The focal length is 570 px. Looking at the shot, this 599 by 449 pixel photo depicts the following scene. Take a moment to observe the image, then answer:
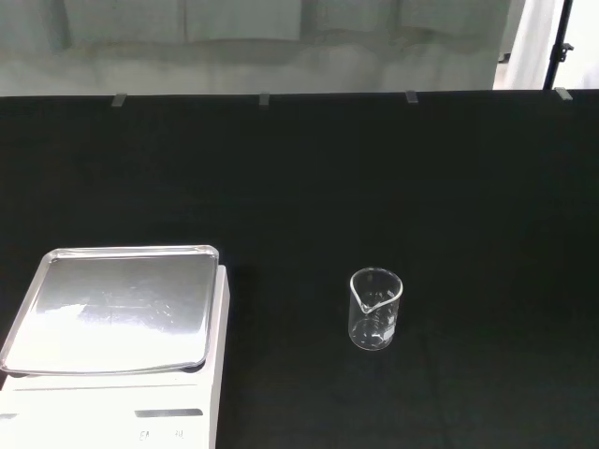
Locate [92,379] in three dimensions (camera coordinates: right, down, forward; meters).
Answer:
(-0.184, 0.135, 0.505)

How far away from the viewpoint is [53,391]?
50.1 centimetres

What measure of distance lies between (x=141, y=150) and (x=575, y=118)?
28.60 inches

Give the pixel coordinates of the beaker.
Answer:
(374, 308)

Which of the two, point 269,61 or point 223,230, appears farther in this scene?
point 269,61

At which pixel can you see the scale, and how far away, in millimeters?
(112, 337), 528 millimeters

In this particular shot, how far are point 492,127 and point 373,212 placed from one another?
0.32 metres

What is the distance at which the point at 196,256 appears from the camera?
2.003ft

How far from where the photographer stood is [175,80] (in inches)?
49.78

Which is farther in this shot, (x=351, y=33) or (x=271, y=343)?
(x=351, y=33)

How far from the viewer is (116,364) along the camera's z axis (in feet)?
1.66

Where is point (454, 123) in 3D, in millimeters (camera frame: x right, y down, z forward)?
(258, -173, 973)

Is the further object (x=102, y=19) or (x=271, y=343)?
(x=102, y=19)

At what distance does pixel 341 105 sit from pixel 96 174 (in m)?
0.43

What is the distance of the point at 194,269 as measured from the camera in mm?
596

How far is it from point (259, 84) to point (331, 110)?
0.33 m

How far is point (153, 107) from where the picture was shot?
1.01 metres

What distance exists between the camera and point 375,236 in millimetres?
752

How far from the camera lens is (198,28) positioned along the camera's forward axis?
119.6cm
